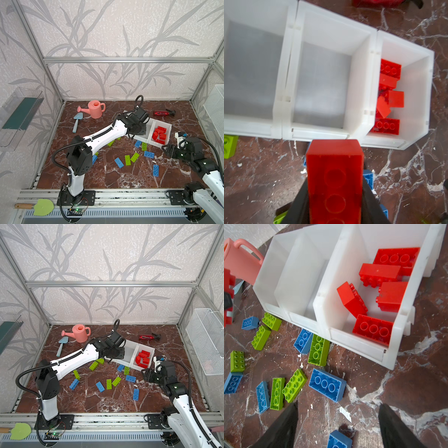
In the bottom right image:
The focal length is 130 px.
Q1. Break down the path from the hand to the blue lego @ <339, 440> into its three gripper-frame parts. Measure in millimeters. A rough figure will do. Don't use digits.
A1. Six millimetres right, one hundred twenty-four millimetres down, forty millimetres forward.

